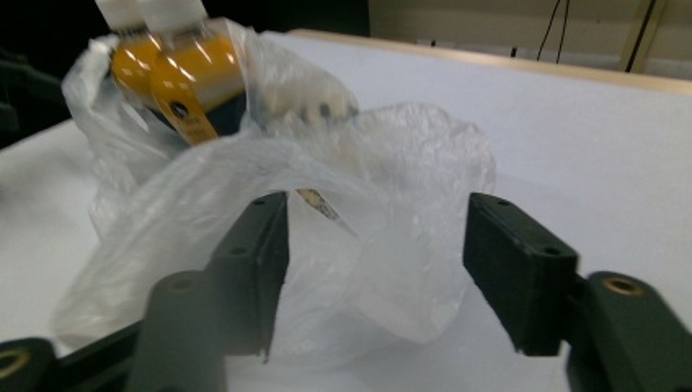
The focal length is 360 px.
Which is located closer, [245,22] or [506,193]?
[506,193]

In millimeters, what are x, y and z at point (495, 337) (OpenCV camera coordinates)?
(76, 72, 179)

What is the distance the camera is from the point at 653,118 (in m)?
0.287

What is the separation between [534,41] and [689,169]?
1347mm

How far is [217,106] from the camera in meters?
0.192

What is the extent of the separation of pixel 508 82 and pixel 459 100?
6.1 cm

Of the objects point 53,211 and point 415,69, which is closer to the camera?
point 53,211

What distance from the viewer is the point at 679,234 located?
0.678 ft

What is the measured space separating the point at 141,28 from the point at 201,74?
0.070 metres

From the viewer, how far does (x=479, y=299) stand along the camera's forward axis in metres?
0.196

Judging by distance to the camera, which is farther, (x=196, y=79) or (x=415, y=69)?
(x=415, y=69)

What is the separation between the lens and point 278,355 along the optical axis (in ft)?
0.621

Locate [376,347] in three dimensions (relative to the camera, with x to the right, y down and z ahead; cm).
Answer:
(1.6, 7.9, 18.4)

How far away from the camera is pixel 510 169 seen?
0.272 m

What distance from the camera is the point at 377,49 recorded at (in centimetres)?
49.9

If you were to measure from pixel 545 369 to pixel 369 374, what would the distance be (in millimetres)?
82

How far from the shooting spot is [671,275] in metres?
0.191
